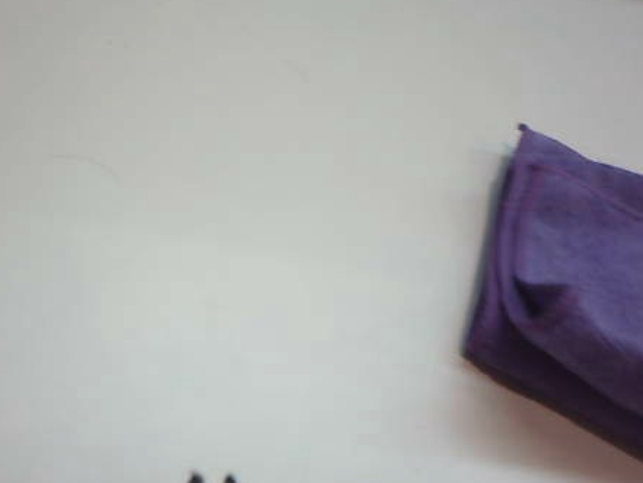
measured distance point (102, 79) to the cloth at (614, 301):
246 mm
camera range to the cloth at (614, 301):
279 mm
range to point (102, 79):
309 mm
